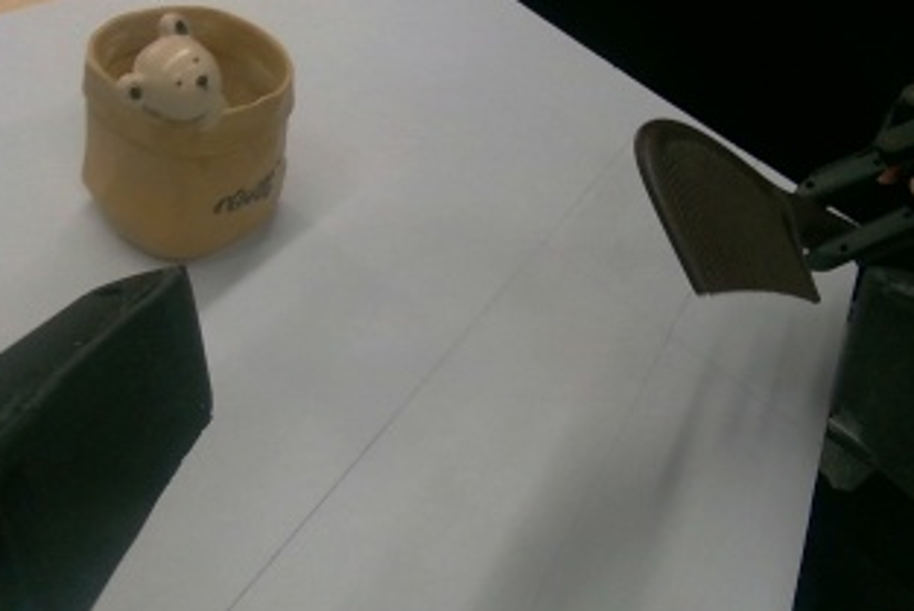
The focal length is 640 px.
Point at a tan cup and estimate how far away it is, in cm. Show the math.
Position in the image: (182, 182)
Edges: (86, 133), (284, 133)
Apparent span = 284 - 86 = 198 px
Physical span: about 7.7 cm
Distance = focal length * physical span / apparent span = 640 * 7.7 / 198 = 24.9 cm
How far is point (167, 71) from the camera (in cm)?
21.0
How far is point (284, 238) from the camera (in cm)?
31.5
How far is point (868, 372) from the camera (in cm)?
8.3
